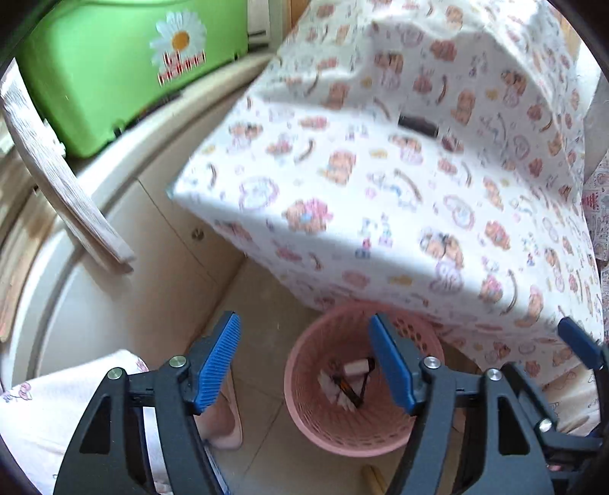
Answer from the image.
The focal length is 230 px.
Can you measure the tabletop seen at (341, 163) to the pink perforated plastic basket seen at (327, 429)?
14.6 inches.

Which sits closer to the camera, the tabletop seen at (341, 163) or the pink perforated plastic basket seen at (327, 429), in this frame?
The tabletop.

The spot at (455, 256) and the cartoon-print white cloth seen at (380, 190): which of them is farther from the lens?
The cartoon-print white cloth seen at (380, 190).

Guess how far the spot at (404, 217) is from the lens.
6.2 inches.

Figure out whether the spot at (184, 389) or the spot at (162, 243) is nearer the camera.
The spot at (184, 389).

